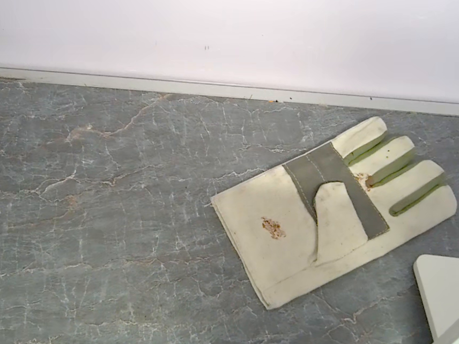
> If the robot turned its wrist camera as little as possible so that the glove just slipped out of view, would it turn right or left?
left
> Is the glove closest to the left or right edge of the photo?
right
